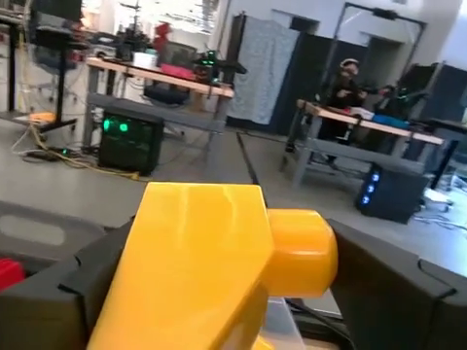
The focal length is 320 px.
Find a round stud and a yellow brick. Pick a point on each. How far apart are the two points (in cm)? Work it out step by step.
Round stud: at (303, 254), depth ≈ 8.7 cm
Yellow brick: at (197, 254), depth ≈ 7.9 cm
Offset in the image plane ≈ 2.9 cm
Depth offset = 8.7 − 7.9 = 0.8 cm
Total distance = √(offset in the image plane² + depth offset²) = √(2.9² + 0.8²) = 3.0 cm
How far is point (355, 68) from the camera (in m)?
3.64
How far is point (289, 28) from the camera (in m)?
4.73
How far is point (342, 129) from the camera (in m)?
3.29
